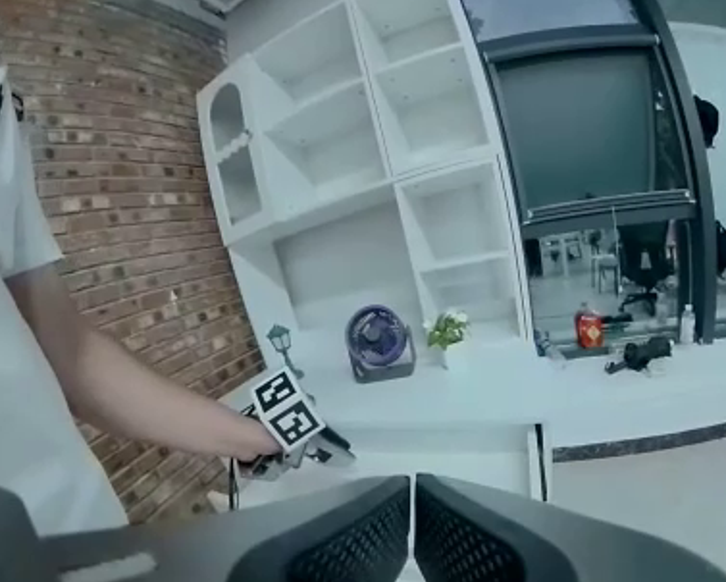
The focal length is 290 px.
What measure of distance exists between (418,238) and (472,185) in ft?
1.062

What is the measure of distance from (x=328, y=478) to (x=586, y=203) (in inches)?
55.24

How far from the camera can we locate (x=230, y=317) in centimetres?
121.2

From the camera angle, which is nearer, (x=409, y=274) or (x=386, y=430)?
(x=386, y=430)

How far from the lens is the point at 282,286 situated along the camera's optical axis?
1.325 meters

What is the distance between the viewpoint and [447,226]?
1.050 m

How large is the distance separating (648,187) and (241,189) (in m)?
1.751

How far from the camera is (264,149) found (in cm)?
96.7

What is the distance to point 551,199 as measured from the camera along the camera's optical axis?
3.788ft

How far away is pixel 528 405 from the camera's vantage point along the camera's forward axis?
0.435 meters

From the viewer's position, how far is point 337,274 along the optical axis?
4.100ft

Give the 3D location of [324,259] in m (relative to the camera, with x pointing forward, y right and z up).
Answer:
(1.263, -0.164, 0.135)

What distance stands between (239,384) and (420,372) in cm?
82.7

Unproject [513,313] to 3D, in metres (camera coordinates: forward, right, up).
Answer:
(0.940, 0.527, -0.069)

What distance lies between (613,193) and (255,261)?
1.605 m

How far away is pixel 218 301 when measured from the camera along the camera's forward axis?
1.179 metres

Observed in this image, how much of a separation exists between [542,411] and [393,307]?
2.631 feet

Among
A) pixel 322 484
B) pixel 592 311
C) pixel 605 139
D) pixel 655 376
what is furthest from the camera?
pixel 592 311

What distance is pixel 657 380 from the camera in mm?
773

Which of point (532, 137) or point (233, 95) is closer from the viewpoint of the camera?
point (233, 95)

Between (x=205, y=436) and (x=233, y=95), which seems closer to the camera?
(x=205, y=436)

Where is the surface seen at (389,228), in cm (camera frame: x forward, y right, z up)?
(111.6, 9.9, 24.0)

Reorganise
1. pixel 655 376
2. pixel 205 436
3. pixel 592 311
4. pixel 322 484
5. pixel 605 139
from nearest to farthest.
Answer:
pixel 205 436 → pixel 322 484 → pixel 655 376 → pixel 605 139 → pixel 592 311
